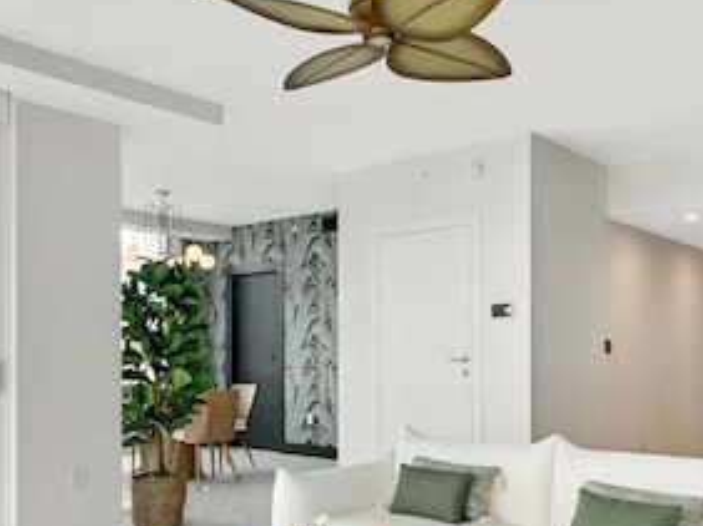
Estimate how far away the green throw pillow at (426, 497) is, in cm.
394.7
